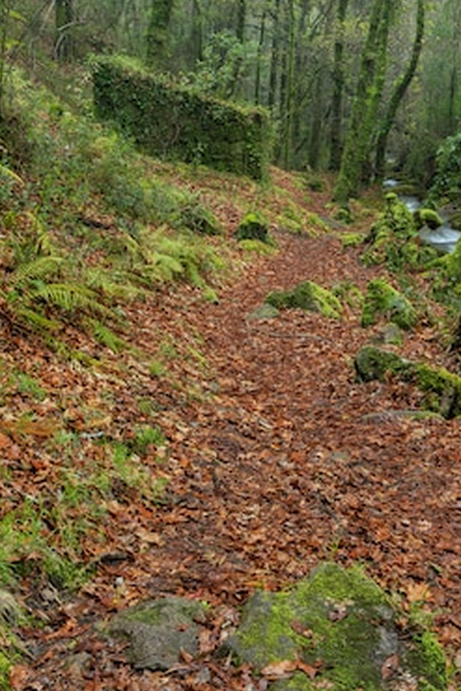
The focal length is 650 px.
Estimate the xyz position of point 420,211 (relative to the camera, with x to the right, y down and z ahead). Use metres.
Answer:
(6.54, -4.59, 21.99)

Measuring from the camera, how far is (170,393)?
656 cm

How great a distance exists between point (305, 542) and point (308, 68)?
94.4 ft

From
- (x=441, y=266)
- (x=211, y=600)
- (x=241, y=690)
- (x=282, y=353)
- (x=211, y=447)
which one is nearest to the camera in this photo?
(x=241, y=690)

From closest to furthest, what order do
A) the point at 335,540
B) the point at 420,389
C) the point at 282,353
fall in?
1. the point at 335,540
2. the point at 420,389
3. the point at 282,353

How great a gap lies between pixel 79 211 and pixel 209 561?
243 inches

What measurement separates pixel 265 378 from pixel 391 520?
3.11 metres

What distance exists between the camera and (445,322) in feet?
33.6

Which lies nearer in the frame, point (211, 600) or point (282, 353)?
point (211, 600)

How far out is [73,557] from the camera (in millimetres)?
4010

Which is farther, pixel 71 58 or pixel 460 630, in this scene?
pixel 71 58

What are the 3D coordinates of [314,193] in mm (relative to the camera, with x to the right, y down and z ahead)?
(3438, -6222, 26224)

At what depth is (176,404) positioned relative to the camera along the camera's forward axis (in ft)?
21.1

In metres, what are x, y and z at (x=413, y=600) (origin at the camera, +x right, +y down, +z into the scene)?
(1.16, 1.61, 4.12)

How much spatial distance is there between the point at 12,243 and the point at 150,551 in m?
3.82

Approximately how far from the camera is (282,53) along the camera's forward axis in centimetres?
2930

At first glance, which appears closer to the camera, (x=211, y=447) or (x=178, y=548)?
(x=178, y=548)

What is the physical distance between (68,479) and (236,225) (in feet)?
36.2

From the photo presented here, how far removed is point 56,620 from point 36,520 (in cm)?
65

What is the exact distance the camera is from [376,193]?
2748cm

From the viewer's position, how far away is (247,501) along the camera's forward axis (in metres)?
5.19

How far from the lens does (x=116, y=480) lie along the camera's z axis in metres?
4.83

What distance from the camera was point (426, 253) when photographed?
52.7ft
